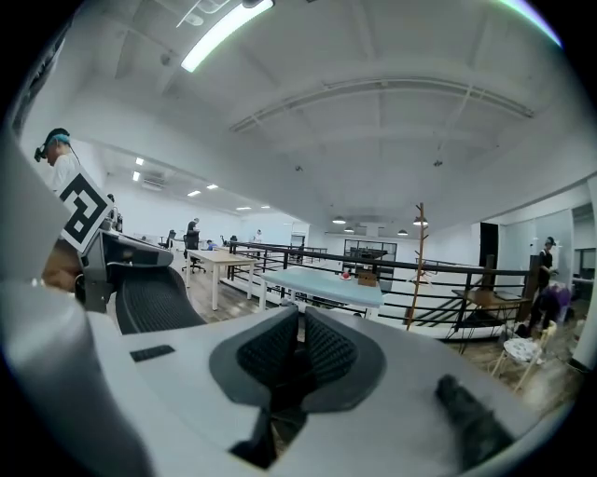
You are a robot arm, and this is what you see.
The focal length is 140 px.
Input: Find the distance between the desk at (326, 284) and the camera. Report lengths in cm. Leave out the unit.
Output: 144
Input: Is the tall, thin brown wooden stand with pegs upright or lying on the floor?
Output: The wooden stand is upright.
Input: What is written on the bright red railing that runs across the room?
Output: The railing is black, with no visible writing.
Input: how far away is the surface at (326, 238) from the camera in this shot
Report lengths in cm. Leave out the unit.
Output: 874
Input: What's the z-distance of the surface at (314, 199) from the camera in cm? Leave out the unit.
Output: 669
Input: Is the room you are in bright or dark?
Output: Bright
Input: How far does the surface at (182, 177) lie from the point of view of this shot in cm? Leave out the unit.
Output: 527
